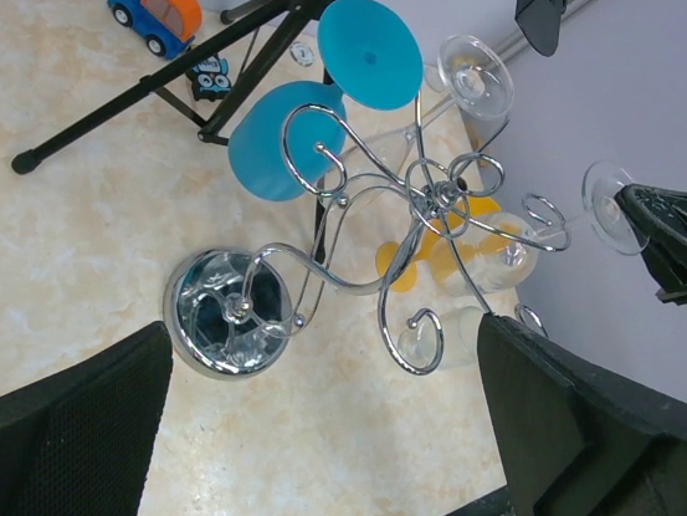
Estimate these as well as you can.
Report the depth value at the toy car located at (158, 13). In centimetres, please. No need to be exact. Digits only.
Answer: 61
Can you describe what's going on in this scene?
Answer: A shiny metal stand with curled arms holds stemmed glasses, including a blue one and several clear ones, over a cream marbled surface. Toy vehicles and black metal legs are near the top left, and dark gripper fingers reach in from the lower corners. A plain pale wall is on the right.
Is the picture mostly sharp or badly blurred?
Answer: Mostly sharp, slightly soft
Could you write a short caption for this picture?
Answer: A curly chrome rack holds upside-down stemmed glasses above a marbled surface.
